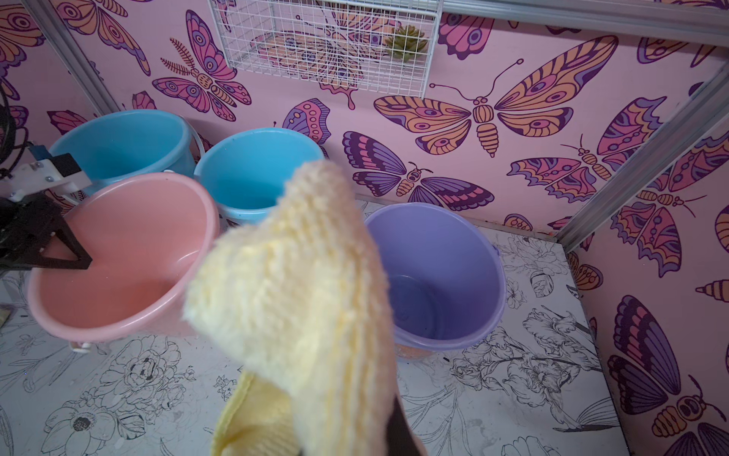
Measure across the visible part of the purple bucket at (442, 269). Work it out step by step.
Real size ≈ 20.3 cm
Opposite edges: (423, 203), (459, 349)
Size in the image = √((459 − 423)² + (349 − 203)²) = 150 px
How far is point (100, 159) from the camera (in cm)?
50.2
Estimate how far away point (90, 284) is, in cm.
34.2
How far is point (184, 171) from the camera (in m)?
0.486
